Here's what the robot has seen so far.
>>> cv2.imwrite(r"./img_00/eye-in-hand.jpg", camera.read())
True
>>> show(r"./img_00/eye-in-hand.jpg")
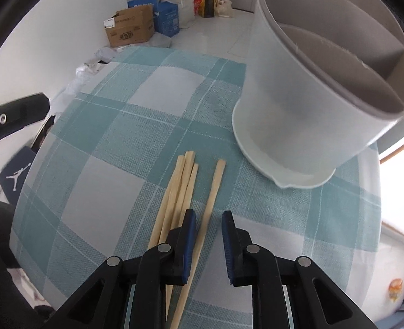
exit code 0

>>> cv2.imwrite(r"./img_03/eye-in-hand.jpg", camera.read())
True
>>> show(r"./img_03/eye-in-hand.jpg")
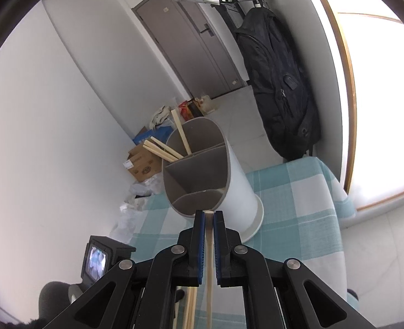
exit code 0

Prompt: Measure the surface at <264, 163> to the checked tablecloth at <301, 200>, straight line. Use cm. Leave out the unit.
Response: 75.0

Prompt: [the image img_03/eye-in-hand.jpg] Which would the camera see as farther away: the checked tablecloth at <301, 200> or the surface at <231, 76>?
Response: surface at <231, 76>

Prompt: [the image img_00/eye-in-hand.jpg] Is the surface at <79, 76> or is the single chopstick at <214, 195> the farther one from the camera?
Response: surface at <79, 76>

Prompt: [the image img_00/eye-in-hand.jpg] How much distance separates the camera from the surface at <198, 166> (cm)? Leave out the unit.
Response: 14.2

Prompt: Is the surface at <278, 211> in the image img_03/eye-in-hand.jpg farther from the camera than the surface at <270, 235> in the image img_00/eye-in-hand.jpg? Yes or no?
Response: yes

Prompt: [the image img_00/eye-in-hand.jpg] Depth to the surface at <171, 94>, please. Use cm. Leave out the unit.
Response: 17.8

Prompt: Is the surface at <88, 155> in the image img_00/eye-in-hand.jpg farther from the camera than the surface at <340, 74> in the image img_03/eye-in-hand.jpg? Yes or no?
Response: no

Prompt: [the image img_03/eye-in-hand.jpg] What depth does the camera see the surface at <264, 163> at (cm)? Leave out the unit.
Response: 95.9

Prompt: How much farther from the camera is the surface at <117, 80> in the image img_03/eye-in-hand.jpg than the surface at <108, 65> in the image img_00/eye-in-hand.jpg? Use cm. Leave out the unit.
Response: 118.6

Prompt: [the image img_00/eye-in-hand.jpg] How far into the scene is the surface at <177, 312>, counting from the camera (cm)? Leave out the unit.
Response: 9.0

